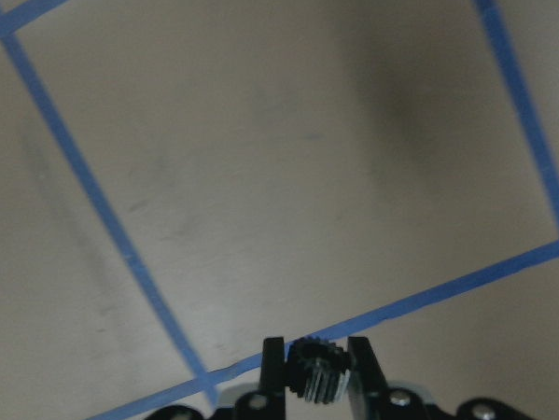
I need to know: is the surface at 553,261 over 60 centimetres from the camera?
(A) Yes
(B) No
B
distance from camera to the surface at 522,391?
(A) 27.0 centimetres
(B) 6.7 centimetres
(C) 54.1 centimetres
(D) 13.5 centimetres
A
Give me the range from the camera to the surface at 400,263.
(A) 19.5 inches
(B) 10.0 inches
B
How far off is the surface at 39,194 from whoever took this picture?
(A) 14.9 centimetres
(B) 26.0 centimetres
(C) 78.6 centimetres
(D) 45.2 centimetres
B
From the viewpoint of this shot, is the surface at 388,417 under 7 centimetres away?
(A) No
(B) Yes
A
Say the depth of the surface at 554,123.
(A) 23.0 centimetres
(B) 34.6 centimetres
A
